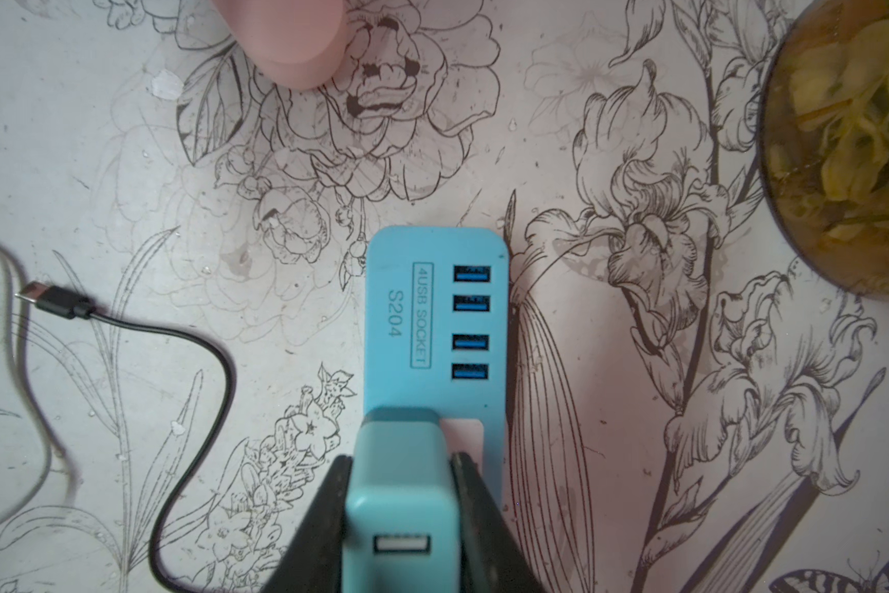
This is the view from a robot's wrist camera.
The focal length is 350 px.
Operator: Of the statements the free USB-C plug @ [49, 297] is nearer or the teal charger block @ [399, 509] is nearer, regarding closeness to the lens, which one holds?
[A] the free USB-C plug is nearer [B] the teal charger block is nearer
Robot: B
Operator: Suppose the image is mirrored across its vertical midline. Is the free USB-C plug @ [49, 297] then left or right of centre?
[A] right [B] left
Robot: A
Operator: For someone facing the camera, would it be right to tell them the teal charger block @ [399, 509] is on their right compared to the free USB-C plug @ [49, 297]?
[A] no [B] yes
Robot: A
